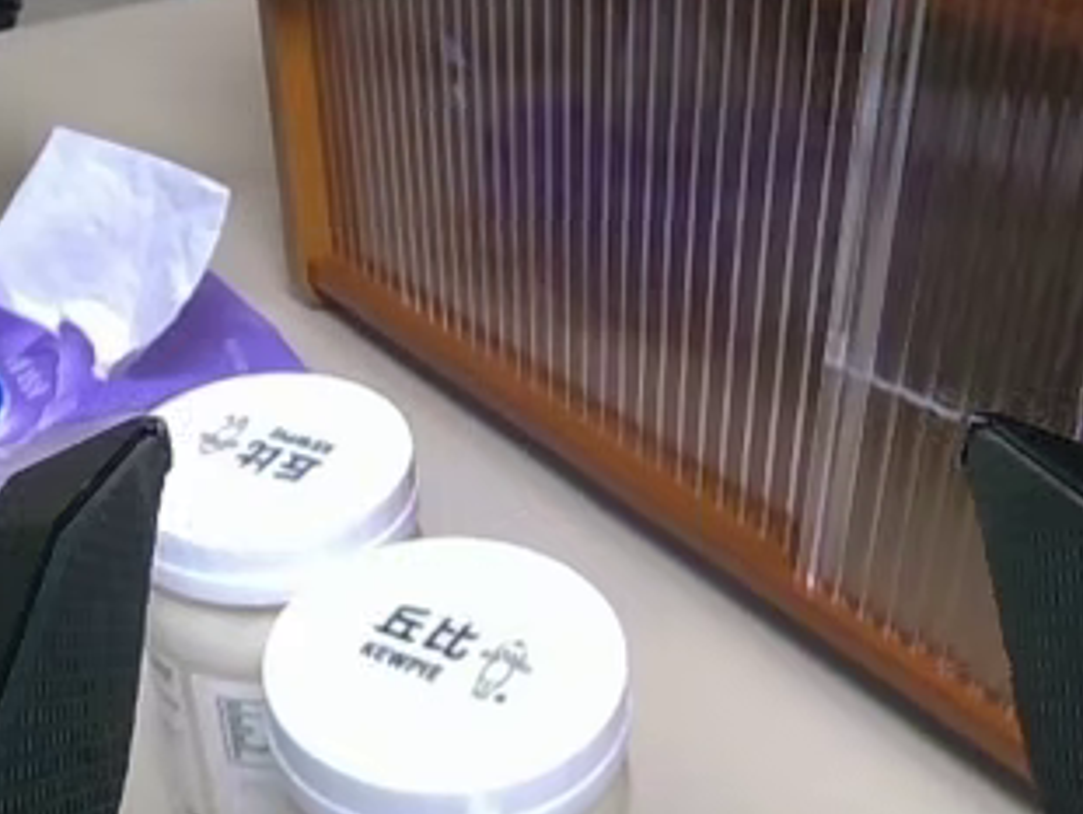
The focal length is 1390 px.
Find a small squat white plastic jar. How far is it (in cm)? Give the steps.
Position in the image: (445, 682)
Edge pixels: (288, 803), (627, 803)
Size in pixels = 627 - 288 = 339 px
Real size ≈ 5.0 cm
Distance = focal length × real size / size in pixels = 1390 × 5.0 / 339 = 20.5 cm
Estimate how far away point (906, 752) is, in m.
0.299
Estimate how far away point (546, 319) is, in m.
0.373
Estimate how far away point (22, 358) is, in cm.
34.2
